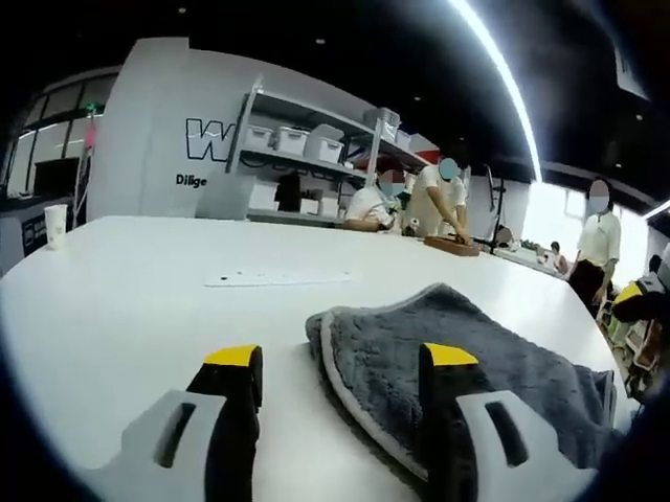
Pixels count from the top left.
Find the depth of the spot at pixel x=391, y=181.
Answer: about 160.9 cm
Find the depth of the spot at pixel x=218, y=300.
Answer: about 23.0 cm
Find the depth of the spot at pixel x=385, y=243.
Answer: about 94.6 cm
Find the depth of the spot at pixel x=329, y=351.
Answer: about 15.1 cm
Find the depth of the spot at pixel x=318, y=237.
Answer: about 75.4 cm
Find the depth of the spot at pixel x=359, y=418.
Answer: about 10.6 cm
